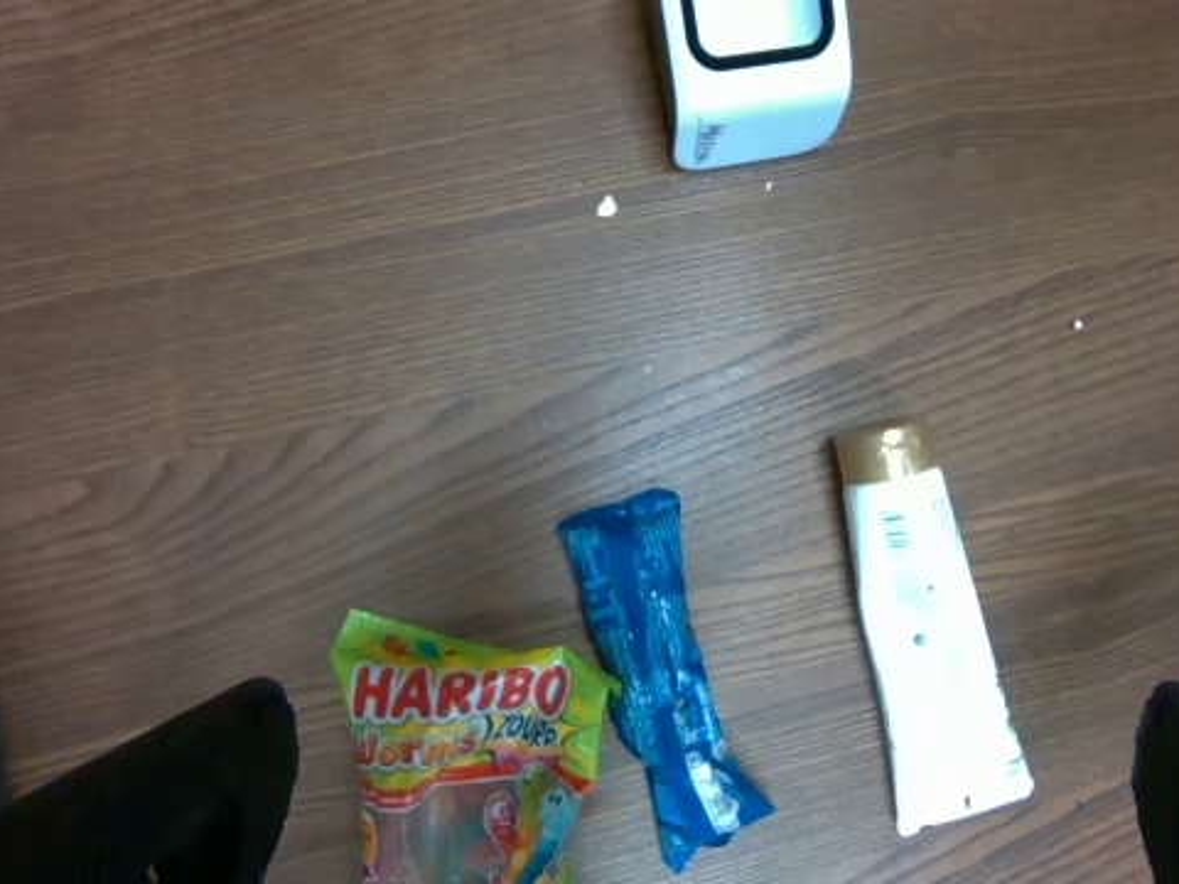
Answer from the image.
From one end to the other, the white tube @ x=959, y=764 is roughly 215 millimetres.
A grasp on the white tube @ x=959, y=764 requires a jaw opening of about 58 millimetres.
